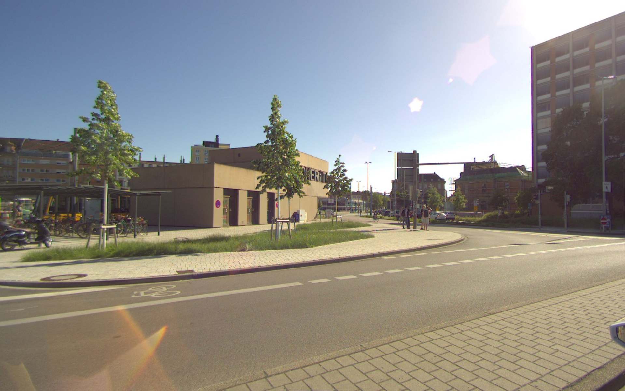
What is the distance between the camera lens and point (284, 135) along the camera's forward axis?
13525 mm

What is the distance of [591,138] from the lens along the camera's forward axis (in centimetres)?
4085

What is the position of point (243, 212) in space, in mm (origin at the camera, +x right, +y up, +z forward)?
(-5940, -1147, 26454)

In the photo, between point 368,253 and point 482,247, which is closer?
point 368,253

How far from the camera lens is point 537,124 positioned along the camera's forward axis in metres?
72.6

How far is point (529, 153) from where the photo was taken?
73888mm

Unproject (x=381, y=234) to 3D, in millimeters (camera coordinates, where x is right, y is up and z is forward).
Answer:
(3775, -1966, 18077)

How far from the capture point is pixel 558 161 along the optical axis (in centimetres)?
4495

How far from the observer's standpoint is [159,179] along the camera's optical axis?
25386mm

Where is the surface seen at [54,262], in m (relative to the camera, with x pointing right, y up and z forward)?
(-7.10, -1.68, 8.73)

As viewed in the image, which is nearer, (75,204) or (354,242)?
(354,242)

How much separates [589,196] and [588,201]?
999cm

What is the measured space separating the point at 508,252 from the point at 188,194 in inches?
822

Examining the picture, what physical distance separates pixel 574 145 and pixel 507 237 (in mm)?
38833

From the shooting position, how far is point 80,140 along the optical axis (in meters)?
11.2

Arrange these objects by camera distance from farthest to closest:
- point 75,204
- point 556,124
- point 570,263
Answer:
point 556,124, point 75,204, point 570,263

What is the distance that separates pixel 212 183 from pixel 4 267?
15.6 metres

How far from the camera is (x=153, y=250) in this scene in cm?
1077

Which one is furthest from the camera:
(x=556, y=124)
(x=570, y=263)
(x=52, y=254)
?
(x=556, y=124)

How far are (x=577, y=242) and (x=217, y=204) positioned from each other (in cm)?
2097

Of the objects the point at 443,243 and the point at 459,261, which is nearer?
the point at 459,261

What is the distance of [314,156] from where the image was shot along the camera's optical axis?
39.6 meters

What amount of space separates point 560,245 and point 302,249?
9.82 m
